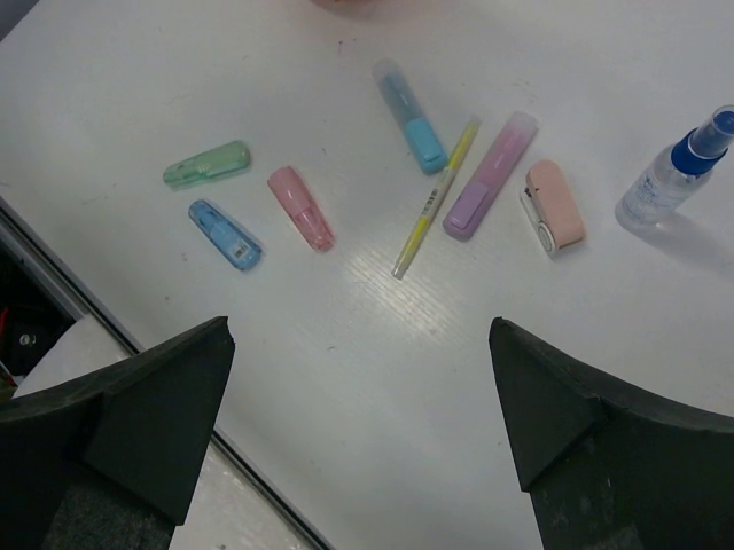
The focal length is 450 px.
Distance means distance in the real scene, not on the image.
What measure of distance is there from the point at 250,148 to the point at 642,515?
42.1 cm

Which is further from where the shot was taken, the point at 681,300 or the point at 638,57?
the point at 638,57

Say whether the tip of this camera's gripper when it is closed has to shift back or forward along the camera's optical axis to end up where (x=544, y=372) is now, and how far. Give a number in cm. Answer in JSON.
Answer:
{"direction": "back", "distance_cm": 4.9}

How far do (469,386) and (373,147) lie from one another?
21.9 centimetres

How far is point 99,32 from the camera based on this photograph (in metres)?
0.499

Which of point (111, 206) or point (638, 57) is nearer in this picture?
point (638, 57)

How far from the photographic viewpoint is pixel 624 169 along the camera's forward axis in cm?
35.5

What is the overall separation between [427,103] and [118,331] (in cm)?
34.6

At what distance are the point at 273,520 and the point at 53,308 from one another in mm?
287

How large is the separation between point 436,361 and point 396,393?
3.9 cm

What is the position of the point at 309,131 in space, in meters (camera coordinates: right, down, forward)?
(-0.063, -0.131, 0.417)

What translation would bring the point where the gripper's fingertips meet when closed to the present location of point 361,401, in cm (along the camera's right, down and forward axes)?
(-0.6, 8.2, 20.0)

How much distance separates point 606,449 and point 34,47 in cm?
67.9

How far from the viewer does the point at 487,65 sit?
1.311 feet

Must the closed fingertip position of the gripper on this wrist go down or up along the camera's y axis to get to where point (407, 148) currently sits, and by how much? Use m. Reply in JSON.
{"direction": "up", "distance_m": 0.127}

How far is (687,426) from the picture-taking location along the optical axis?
0.202ft

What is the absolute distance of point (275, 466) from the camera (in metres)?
0.349

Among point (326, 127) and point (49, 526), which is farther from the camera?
point (326, 127)

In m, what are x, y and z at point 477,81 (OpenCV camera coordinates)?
(0.089, -0.169, 0.397)

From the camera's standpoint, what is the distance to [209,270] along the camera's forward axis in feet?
1.316

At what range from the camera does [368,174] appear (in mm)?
395

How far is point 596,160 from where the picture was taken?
0.361 metres

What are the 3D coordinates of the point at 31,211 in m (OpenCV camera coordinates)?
(-0.354, -0.062, 0.456)

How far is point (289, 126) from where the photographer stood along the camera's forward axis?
0.422 m

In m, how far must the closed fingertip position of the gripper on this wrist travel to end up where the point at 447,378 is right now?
0.211

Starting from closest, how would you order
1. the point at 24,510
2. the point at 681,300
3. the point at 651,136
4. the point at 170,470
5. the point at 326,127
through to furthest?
1. the point at 24,510
2. the point at 170,470
3. the point at 681,300
4. the point at 651,136
5. the point at 326,127

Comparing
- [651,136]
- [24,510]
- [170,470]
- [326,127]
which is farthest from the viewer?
[326,127]
